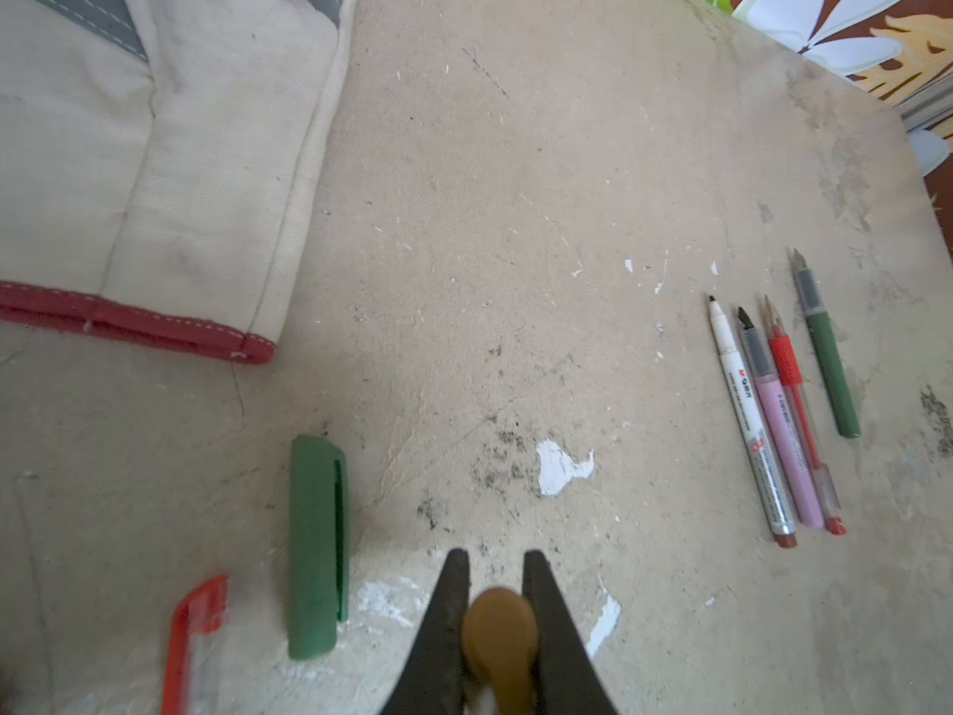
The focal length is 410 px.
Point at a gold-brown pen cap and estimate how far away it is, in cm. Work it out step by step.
Position in the image: (500, 634)
Opposite edges: (462, 651), (537, 651)
Apparent size = 537 - 462 = 75 px
Physical size ≈ 1.1 cm
Depth = focal length * physical size / apparent size = 410 * 1.1 / 75 = 6.0 cm
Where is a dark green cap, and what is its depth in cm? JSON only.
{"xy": [315, 545], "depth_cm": 12.2}
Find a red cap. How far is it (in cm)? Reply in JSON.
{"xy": [194, 634], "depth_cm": 11.2}
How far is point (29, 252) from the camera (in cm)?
10.9
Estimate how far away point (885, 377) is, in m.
0.32
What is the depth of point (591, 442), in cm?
18.6
